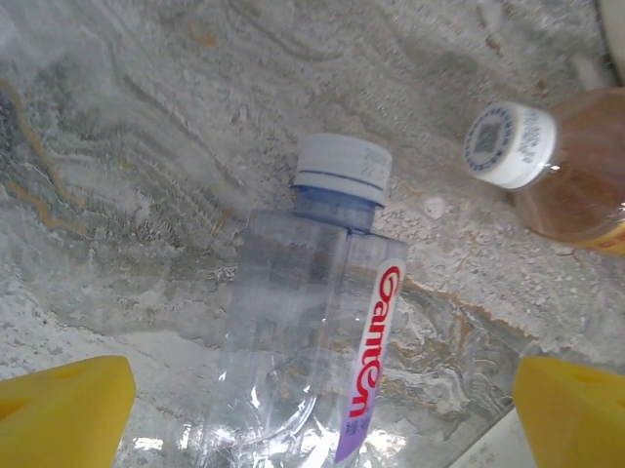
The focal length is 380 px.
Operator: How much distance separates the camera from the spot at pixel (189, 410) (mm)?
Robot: roughly 154mm
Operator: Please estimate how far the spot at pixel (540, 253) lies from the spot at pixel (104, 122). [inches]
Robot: roughly 8.2in
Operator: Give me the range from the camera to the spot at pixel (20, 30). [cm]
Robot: roughly 12.7cm
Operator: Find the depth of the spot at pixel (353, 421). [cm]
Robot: roughly 11.6cm
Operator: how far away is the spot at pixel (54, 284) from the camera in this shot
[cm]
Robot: roughly 13.6cm
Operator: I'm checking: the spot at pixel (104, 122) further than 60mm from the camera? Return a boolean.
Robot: true
